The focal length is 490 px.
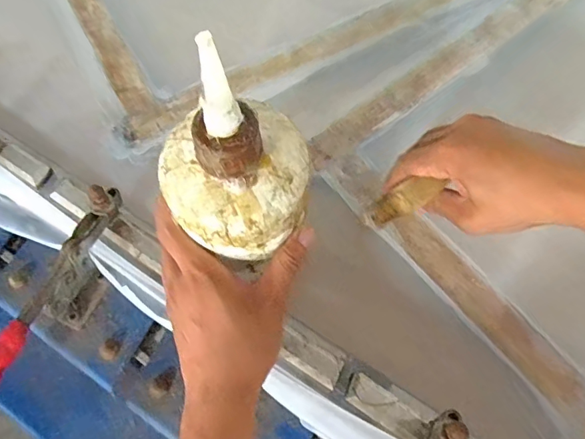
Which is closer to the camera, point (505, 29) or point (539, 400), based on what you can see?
point (539, 400)

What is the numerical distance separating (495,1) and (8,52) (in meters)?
0.548

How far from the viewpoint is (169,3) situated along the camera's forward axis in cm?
56.3

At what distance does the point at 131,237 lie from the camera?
0.438 m

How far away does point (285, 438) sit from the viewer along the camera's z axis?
386 millimetres

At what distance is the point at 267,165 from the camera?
0.982 ft

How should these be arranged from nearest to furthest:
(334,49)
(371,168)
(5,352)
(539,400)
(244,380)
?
(244,380) → (5,352) → (539,400) → (371,168) → (334,49)

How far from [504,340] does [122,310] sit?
0.329 m

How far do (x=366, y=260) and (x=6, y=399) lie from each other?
337 millimetres

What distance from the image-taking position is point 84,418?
1.341 ft

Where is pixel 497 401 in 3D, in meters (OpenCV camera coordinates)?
(0.166, 0.148, 0.406)

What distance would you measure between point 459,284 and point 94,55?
1.470 feet

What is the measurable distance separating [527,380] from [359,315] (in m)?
0.142

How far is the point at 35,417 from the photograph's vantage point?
409mm

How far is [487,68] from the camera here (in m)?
0.530

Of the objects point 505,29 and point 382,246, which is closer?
point 382,246

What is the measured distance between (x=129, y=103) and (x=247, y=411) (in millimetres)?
345

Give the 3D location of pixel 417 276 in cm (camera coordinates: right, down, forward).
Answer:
(10.9, 5.0, 43.7)

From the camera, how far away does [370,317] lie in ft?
1.453

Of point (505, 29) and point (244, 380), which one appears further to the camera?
point (505, 29)

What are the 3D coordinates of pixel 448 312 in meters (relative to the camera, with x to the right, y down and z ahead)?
(0.134, 0.080, 0.427)

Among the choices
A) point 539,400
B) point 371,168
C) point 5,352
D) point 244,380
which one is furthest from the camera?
point 371,168

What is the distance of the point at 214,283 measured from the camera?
1.061 feet
